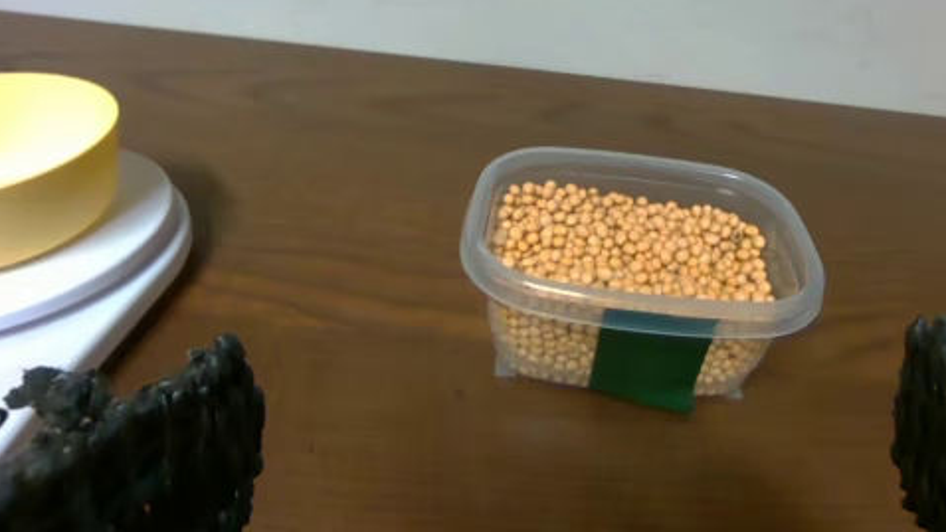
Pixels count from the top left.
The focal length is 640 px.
Input: Which of these two is closer to the gripper's fingertips: the green label or the white scale @ 44,313?
[1] the green label
[2] the white scale
Output: [1] the green label
Input: On the screen, to get to the green label, which vertical direction does the pale yellow bowl @ 26,125 need to take?
[1] up
[2] down
Output: [2] down
Input: Keeping the pale yellow bowl @ 26,125 still, would the gripper need to go left to be in line with it?
[1] Yes
[2] No
Output: [1] Yes
